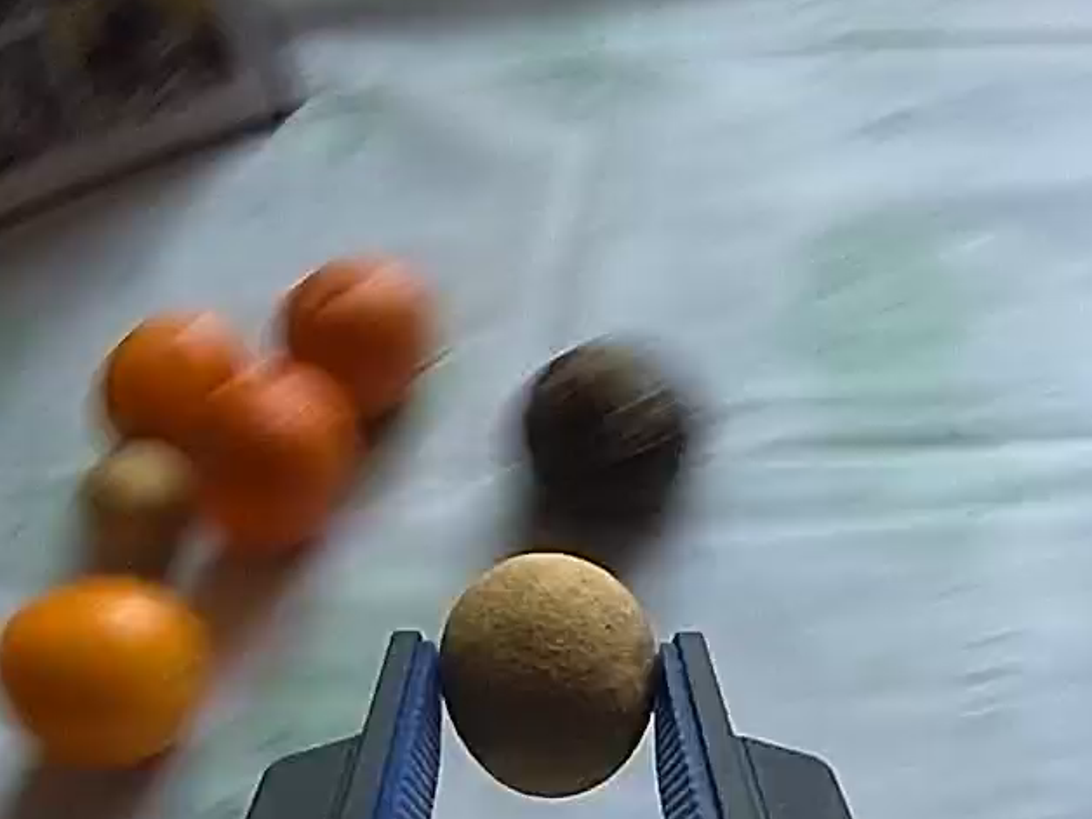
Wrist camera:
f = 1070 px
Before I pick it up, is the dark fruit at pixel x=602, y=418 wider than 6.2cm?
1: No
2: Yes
1: No

